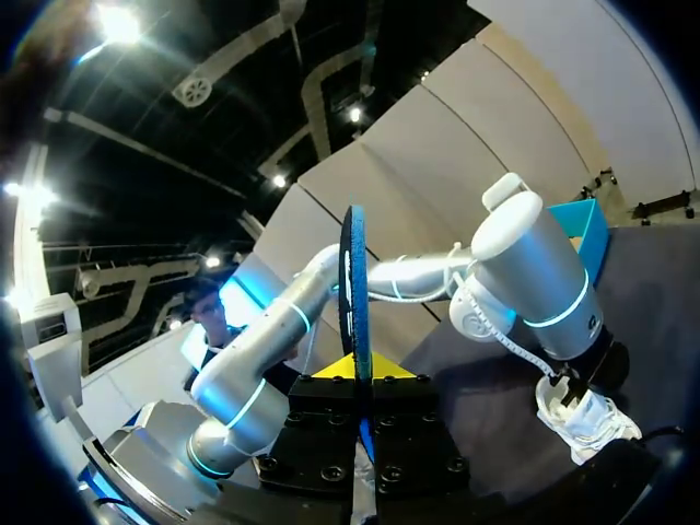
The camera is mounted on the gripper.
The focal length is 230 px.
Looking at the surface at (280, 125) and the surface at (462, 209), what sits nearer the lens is the surface at (462, 209).
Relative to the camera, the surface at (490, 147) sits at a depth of 1.62 metres.
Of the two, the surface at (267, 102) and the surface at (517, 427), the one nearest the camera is the surface at (517, 427).
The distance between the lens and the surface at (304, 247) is 1.77 metres.
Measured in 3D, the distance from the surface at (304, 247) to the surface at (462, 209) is 1.38 metres.
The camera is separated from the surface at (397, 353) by 1.85 metres.
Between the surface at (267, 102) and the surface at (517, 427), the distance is 5.15 metres.
